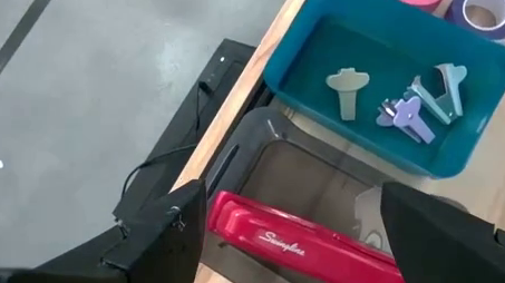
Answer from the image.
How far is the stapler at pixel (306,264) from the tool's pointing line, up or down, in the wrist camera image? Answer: 12.4cm down.
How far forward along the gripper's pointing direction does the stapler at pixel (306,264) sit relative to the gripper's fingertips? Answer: About 12.6cm.
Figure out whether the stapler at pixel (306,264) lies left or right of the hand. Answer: Right.
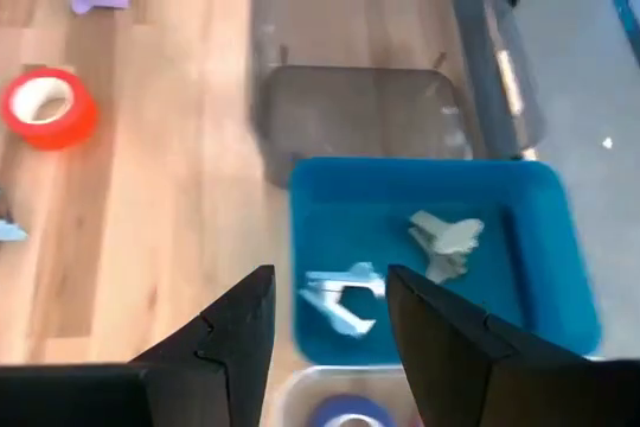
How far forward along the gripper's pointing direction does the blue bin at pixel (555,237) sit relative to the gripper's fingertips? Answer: About 14.4cm.
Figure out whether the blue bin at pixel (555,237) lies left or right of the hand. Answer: Right.
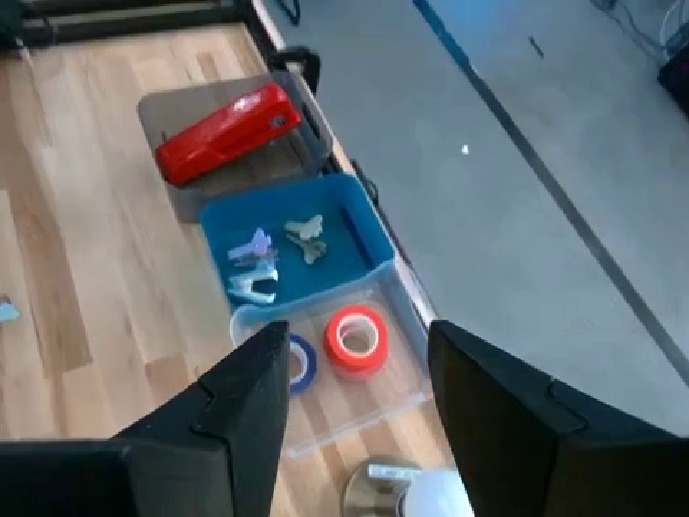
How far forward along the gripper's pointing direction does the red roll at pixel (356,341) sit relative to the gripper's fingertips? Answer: About 32.8cm.
